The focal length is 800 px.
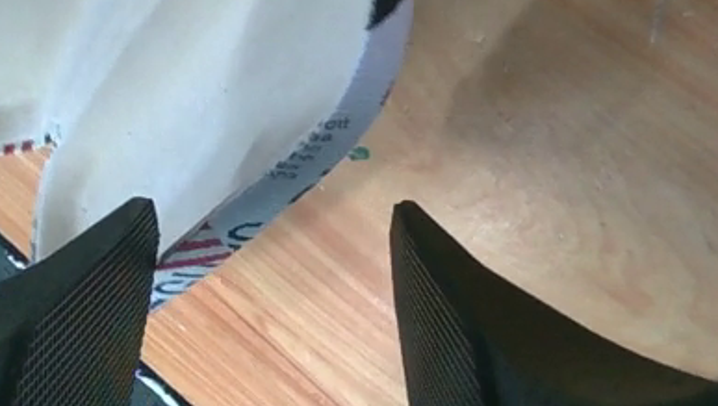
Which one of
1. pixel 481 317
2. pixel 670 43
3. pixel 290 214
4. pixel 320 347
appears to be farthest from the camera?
pixel 320 347

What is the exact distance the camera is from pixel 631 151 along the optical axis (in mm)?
146

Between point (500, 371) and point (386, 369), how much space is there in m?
0.151

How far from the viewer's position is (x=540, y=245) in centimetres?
16.9

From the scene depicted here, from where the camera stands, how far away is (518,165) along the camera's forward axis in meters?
0.160

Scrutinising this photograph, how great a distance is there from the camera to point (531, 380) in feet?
0.229

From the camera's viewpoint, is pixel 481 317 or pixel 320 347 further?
pixel 320 347

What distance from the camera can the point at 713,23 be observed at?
0.125 meters

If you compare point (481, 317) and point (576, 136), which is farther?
point (576, 136)

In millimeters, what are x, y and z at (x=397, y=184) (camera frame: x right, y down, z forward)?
(8, -4, 179)

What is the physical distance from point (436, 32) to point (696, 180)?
5.3cm

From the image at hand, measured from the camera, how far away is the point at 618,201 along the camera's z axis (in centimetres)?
15.4

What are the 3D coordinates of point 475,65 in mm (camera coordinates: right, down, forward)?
(22, -26, 150)

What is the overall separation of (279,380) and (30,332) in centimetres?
17.6

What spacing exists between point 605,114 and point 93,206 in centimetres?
12.4

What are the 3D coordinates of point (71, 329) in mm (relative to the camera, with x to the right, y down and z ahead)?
(-34, 15, 93)

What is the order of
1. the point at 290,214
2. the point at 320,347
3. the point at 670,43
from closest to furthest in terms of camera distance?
1. the point at 670,43
2. the point at 290,214
3. the point at 320,347

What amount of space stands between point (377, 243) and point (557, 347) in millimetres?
111

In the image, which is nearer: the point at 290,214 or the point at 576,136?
the point at 576,136

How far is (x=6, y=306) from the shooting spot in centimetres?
9.1

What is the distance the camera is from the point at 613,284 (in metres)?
0.167

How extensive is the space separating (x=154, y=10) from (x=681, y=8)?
105 mm

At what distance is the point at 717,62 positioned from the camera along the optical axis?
0.423ft
